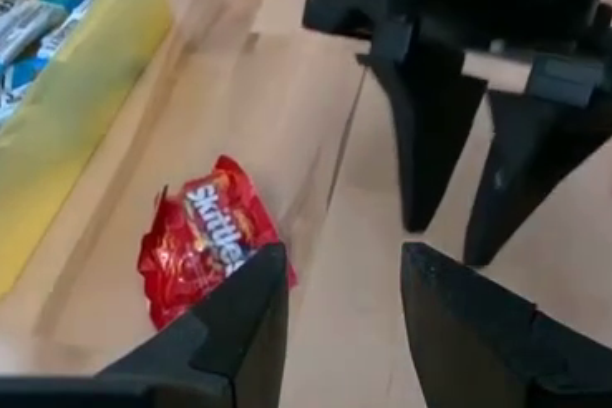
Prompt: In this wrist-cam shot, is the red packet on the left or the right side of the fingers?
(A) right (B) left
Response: (B) left

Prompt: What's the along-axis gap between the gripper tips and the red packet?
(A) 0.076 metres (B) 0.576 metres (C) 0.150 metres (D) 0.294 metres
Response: (C) 0.150 metres

